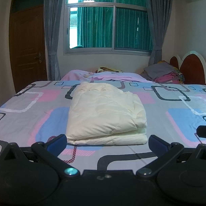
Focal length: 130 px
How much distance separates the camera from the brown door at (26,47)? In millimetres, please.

Depth: 1806 millimetres.

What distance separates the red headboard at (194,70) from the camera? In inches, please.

About 56.4 inches.

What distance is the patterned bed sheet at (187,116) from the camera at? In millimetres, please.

Looks like 512 millimetres.

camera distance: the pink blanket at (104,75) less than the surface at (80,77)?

Yep

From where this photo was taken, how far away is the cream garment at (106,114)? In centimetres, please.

39.7 centimetres, roughly.

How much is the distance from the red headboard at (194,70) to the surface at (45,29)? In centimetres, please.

Best guess: 238.0 centimetres.

